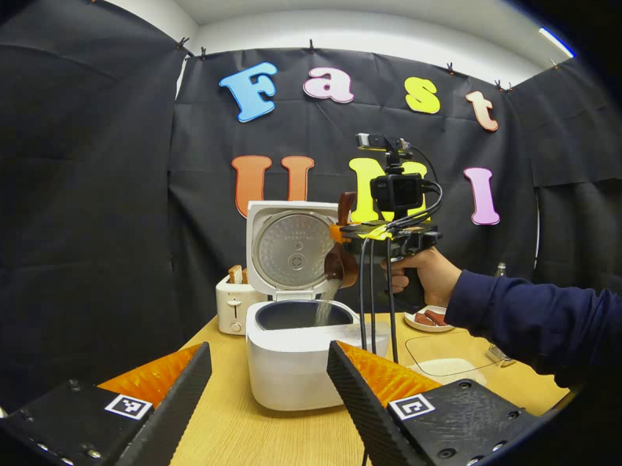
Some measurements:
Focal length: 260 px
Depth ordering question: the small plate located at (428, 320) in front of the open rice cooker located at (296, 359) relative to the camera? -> No.
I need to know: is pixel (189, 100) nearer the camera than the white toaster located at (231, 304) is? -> No.
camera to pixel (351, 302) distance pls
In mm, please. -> 931mm.
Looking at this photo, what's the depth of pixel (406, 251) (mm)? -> 324mm.
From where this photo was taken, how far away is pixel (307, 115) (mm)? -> 940mm.
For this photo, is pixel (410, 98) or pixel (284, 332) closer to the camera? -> Pixel (284, 332).
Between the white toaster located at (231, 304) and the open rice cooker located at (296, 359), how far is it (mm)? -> 353mm.
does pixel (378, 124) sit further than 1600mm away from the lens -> No.
